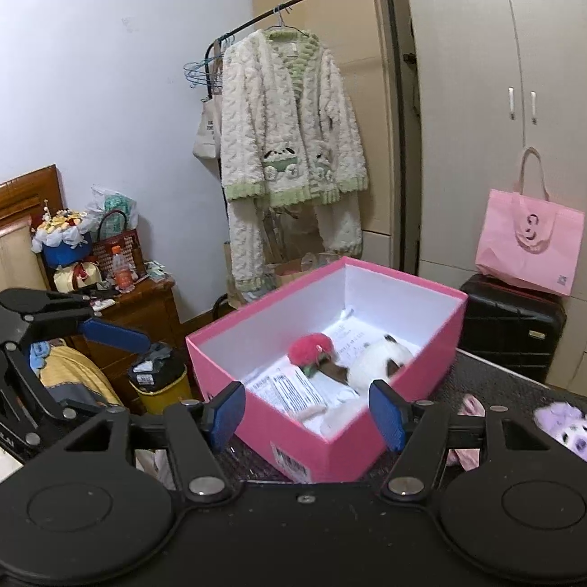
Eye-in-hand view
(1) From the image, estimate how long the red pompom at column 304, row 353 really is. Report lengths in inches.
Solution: 2.4 inches
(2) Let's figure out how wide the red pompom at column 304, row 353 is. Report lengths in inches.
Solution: 1.5 inches
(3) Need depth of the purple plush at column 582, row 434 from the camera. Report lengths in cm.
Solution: 25.4 centimetres
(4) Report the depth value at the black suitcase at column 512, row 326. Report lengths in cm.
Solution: 83.1 centimetres
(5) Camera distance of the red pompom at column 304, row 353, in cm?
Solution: 43.1 centimetres
